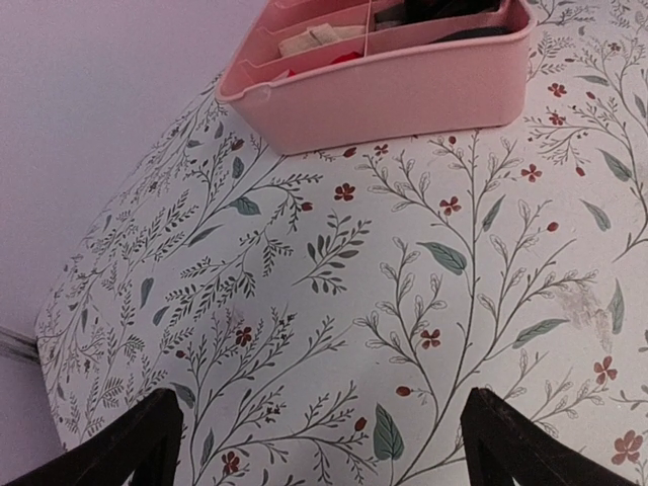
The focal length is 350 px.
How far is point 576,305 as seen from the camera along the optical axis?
0.15 meters

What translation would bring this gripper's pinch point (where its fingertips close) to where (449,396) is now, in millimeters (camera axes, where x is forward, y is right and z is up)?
(69, 68, -33)

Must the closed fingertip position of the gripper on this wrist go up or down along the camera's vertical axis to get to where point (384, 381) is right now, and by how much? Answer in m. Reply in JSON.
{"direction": "down", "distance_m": 0.029}

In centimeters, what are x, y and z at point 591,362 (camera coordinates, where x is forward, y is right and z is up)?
(13.6, 14.3, -6.6)

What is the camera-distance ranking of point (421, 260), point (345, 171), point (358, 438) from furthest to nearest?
point (345, 171)
point (421, 260)
point (358, 438)

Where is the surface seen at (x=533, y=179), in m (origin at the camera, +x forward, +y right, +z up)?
(0.196, 0.139, 0.038)

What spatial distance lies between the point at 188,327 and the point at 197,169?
0.582ft

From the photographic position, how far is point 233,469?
0.19 metres

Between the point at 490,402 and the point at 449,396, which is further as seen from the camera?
the point at 449,396

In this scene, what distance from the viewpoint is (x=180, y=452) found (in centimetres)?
20.7

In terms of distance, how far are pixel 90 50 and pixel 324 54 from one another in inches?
12.17

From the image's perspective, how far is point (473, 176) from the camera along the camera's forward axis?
217 millimetres

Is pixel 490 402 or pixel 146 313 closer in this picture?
pixel 490 402

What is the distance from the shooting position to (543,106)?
0.22 metres

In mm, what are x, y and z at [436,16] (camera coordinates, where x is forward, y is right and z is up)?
(223, 91, 174)

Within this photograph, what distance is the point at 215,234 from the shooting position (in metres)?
0.29

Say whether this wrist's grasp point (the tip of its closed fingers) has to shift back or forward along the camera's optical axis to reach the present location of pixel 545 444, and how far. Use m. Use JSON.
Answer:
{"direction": "back", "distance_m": 0.037}

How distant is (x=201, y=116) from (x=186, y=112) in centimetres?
5.0

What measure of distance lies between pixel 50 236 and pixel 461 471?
52.4 cm

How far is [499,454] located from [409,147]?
0.22 metres

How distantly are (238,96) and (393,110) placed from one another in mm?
111

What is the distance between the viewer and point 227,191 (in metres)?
0.31

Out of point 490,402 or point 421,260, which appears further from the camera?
point 421,260

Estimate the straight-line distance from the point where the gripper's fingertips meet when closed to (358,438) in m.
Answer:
0.10

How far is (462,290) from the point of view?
0.19 meters

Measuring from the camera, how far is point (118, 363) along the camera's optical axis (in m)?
0.27

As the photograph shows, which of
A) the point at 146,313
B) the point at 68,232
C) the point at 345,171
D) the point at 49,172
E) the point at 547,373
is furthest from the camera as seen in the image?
the point at 68,232
